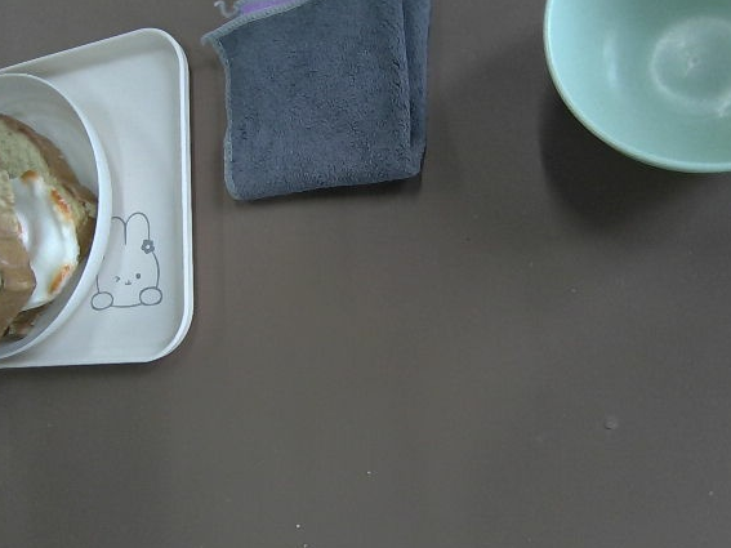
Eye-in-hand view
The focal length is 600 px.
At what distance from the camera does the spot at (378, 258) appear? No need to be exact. 13 in
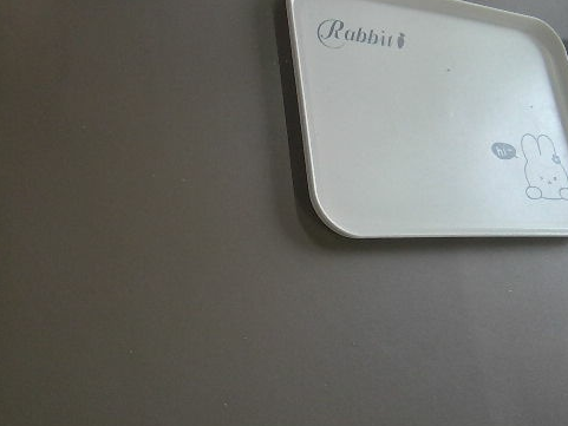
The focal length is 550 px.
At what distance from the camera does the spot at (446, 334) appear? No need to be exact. 16 in
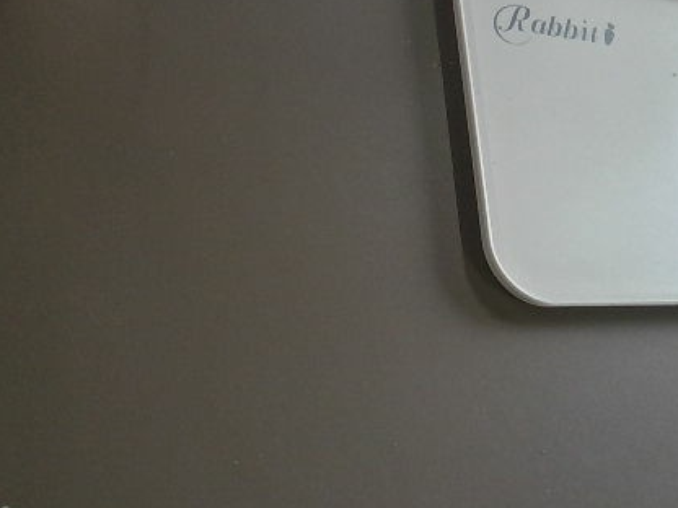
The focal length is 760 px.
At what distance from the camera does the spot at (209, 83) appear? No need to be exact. 14 in
